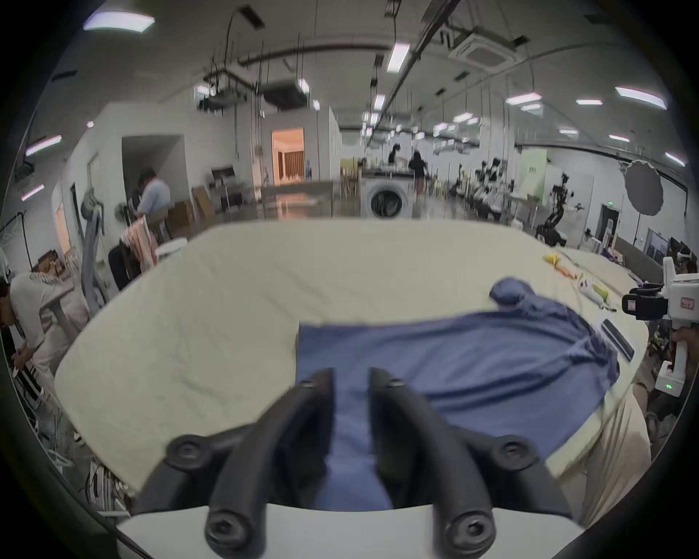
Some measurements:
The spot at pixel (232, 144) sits 4867 millimetres from the camera.
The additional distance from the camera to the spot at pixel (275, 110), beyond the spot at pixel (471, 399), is 4743 millimetres.
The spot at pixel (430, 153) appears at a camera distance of 6791 millimetres.
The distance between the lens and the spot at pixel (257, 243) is 739 millimetres.
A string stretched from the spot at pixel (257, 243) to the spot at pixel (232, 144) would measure 6687 millimetres.
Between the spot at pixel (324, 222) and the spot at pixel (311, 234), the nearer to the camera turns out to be the spot at pixel (311, 234).
